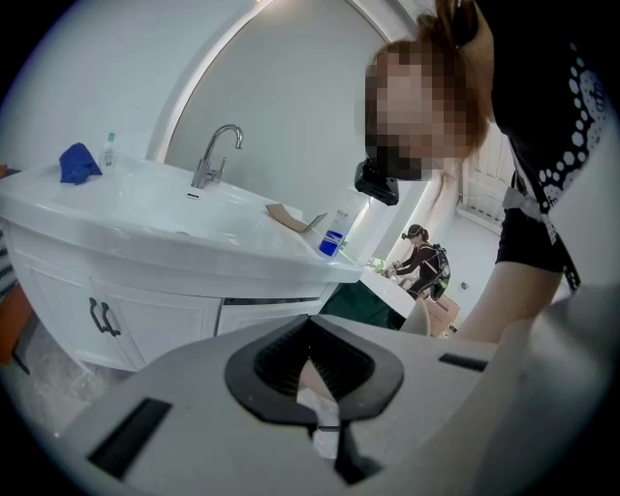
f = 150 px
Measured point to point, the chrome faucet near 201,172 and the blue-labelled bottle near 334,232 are 52.4 centimetres apart.
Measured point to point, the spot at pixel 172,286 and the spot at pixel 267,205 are 47.9 centimetres apart.
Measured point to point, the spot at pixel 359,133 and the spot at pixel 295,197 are 70.7 centimetres apart.
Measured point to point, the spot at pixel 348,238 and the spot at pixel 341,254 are 105.2 centimetres apart.
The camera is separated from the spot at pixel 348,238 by 150.6 centimetres.
